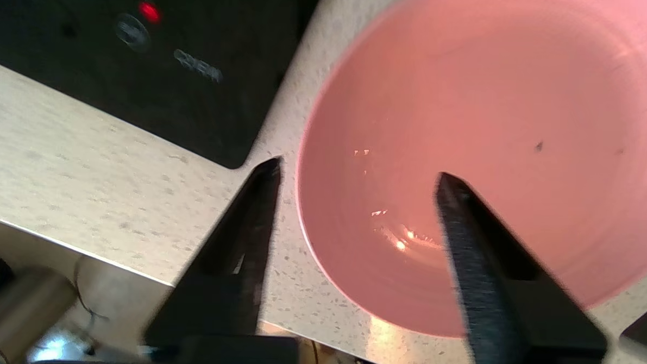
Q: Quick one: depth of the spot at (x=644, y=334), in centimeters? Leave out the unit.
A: 25
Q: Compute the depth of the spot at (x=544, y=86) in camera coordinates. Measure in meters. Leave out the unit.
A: 0.18
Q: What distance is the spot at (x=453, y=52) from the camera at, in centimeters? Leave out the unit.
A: 17
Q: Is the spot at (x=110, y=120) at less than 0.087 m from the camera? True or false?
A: False
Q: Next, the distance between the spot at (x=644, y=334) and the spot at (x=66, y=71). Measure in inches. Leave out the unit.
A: 16
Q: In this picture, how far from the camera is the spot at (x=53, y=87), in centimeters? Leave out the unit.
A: 18
